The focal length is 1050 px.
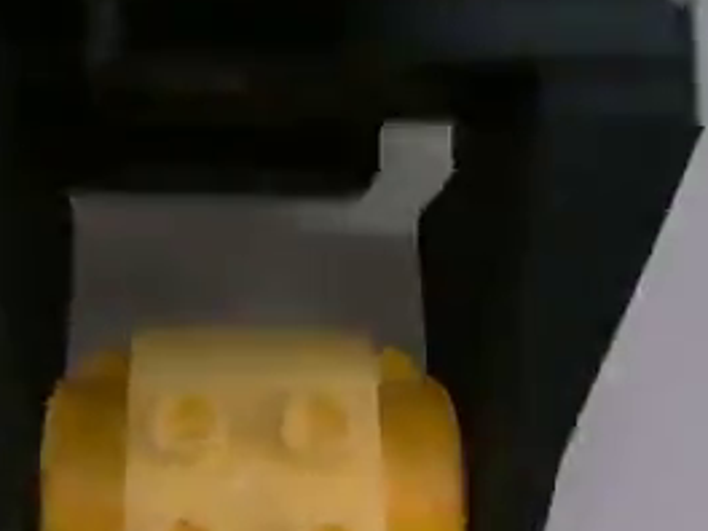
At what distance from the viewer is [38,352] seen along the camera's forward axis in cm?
13.1

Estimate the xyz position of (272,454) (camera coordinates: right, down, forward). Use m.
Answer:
(-0.010, 0.023, 0.128)

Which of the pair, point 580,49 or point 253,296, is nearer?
point 580,49

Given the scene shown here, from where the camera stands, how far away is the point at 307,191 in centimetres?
17.4

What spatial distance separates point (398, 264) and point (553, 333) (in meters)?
0.07

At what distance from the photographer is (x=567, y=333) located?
0.12m

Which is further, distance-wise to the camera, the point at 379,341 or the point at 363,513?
the point at 379,341

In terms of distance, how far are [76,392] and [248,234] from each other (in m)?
0.07

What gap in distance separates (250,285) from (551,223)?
80mm

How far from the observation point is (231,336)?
140 millimetres

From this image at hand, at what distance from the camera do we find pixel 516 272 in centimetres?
12.4

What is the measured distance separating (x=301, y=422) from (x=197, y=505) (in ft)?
0.06

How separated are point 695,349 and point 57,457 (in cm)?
11.8

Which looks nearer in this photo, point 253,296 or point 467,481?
point 467,481

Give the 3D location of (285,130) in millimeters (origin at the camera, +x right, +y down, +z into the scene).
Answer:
(-11, -20, 160)

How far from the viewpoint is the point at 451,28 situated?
0.394 feet

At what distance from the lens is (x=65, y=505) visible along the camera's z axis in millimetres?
126

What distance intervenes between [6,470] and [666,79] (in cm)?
8.9

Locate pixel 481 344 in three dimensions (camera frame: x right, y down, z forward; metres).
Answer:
(0.015, 0.010, 0.132)

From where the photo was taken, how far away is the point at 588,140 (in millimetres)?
120

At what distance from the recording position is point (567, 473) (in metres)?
0.18
